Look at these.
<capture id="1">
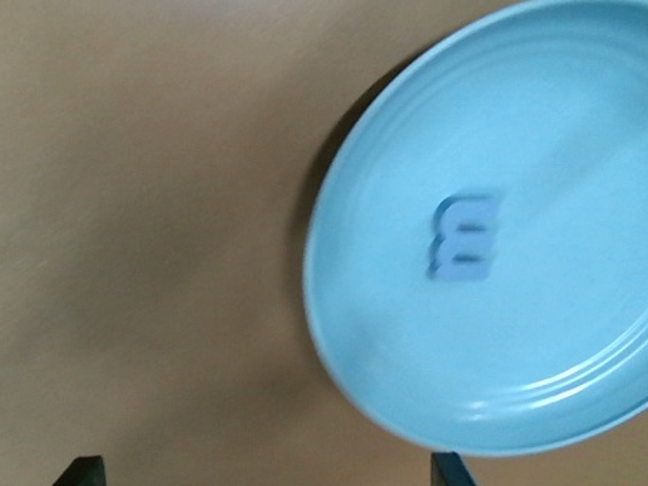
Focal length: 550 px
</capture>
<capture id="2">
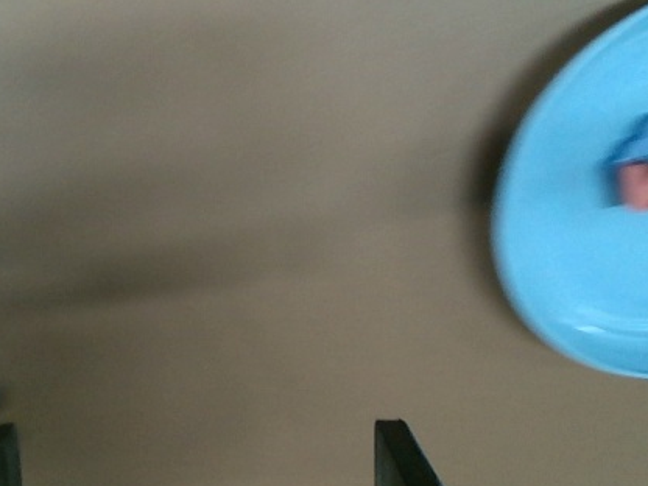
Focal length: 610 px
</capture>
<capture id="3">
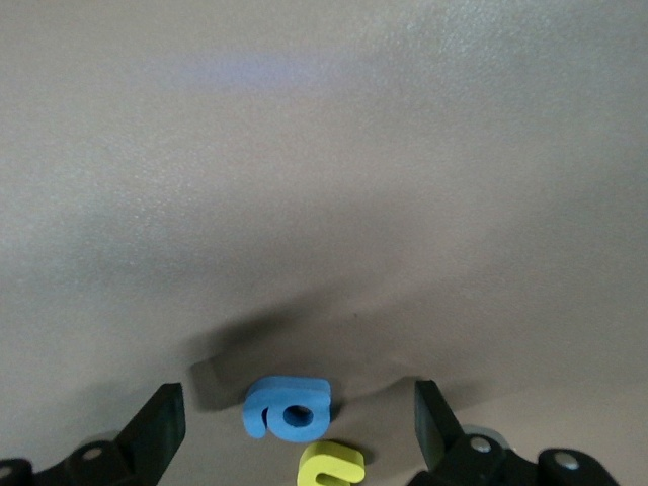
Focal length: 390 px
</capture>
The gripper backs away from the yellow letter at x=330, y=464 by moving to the left.
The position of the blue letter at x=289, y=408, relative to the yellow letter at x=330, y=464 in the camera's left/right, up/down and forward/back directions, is 0.016 meters to the left, 0.022 meters up and 0.001 meters back.
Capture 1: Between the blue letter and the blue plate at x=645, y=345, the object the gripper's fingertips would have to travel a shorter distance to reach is the blue letter.
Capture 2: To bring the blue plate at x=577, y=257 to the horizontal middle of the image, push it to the left.
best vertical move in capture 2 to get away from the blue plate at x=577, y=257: down
